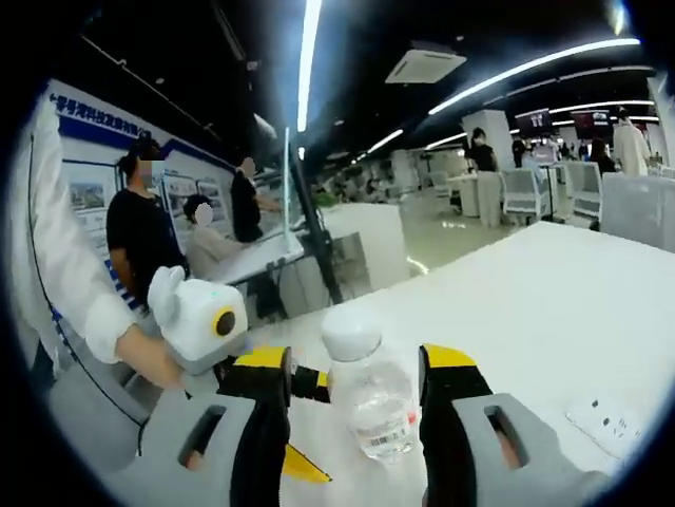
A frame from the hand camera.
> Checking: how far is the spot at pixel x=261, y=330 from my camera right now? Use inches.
17.8
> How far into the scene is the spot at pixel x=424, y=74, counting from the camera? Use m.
2.369
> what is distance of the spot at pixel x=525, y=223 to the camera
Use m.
2.089
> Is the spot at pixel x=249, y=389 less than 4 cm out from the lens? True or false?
False
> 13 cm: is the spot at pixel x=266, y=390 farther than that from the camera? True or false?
False
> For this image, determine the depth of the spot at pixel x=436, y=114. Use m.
4.452
